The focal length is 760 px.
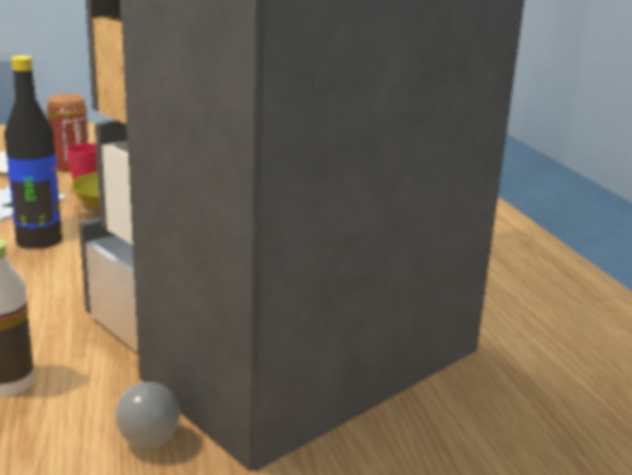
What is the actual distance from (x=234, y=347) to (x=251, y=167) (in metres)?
0.184

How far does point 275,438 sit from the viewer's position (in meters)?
0.755

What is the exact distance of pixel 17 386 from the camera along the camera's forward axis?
841mm

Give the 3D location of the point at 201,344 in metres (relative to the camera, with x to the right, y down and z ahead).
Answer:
(-0.115, 0.106, 0.760)

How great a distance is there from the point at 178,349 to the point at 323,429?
17.2 centimetres

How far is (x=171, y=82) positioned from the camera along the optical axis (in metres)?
0.687

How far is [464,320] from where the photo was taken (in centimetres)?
93.8

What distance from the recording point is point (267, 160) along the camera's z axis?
632 millimetres

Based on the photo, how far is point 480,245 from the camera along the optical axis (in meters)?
0.911

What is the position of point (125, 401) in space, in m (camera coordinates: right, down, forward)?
(-0.189, 0.162, 0.748)

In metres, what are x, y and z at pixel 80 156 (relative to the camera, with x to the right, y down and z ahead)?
(-0.447, -0.152, 1.415)

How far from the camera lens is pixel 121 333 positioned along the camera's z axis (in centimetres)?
93.5

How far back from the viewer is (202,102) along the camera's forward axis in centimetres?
65.9

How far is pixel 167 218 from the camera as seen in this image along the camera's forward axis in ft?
2.458
